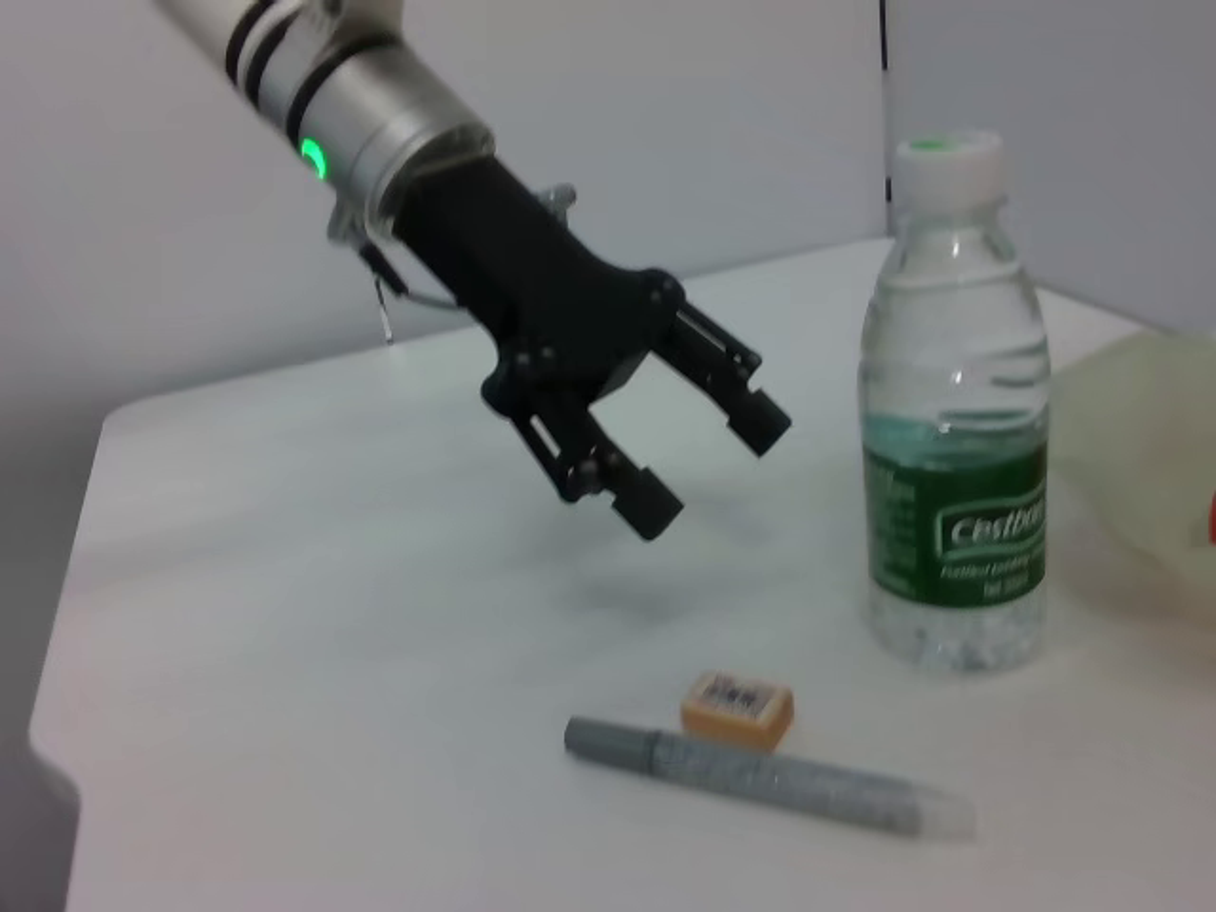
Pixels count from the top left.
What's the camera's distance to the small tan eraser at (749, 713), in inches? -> 15.0
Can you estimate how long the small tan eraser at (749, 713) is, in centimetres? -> 3.5
